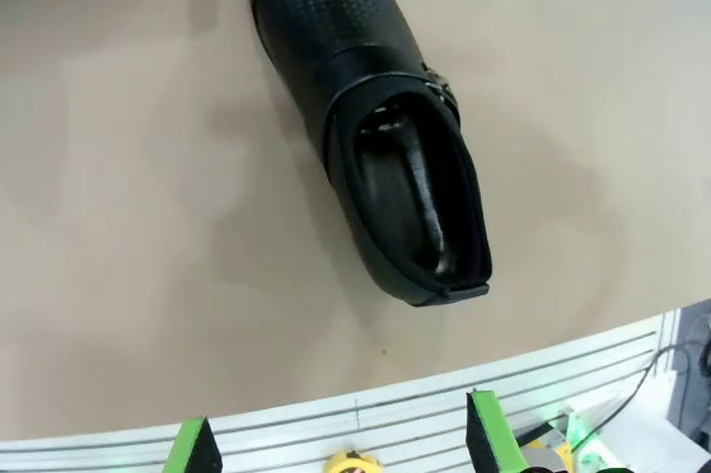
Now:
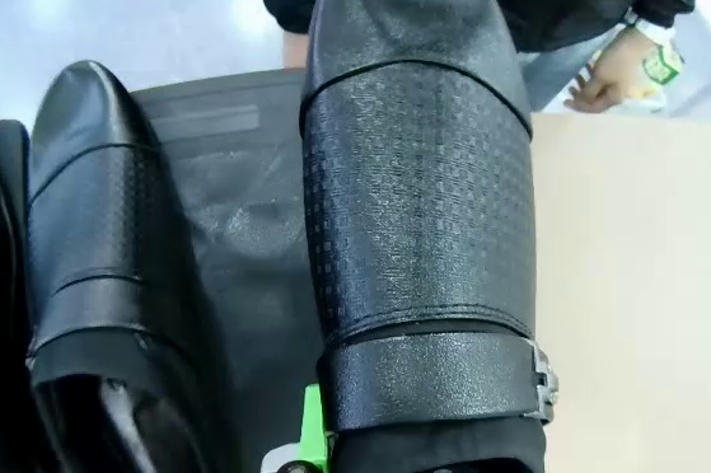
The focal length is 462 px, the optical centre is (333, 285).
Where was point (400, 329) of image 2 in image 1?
moved
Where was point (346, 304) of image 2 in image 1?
moved
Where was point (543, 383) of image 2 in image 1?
on the gripper
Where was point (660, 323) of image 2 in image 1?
out of view
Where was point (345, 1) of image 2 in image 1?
out of view
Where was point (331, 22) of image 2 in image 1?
out of view
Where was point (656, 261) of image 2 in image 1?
out of view
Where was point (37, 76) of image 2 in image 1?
out of view
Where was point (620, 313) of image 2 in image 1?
out of view
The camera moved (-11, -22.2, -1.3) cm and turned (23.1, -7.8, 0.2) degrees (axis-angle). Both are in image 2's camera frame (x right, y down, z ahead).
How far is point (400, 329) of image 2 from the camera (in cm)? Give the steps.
In image 1: it moved, so can't triangulate
Depth ≈ 10.7 cm
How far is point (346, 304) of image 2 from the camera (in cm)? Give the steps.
In image 1: it moved, so can't triangulate
Depth ≈ 11.5 cm
